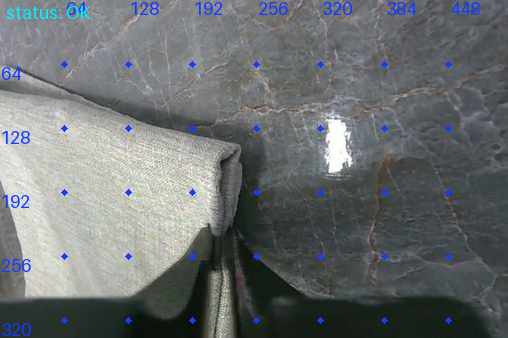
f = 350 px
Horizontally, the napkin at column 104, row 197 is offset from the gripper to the left.
